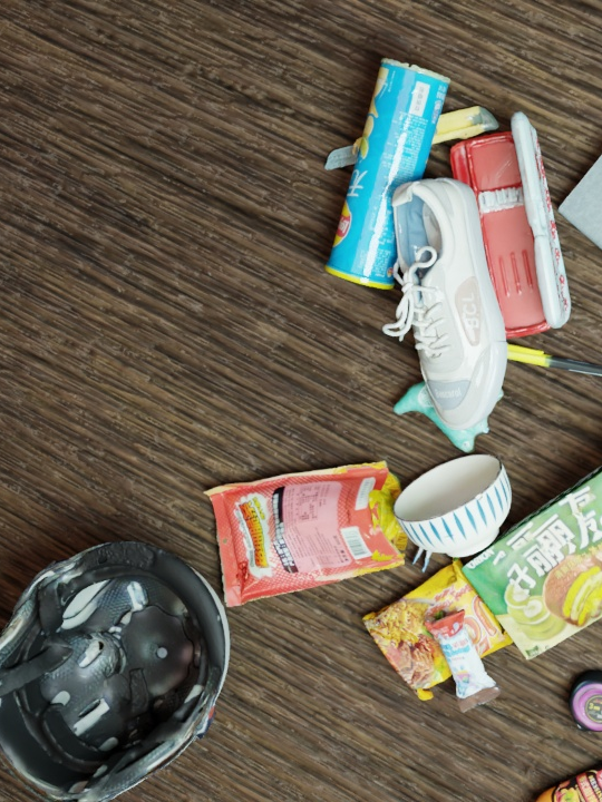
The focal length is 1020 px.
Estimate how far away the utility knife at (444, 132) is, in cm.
103.5
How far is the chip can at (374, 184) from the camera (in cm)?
100.0
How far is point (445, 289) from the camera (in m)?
0.915
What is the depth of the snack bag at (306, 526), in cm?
105.7
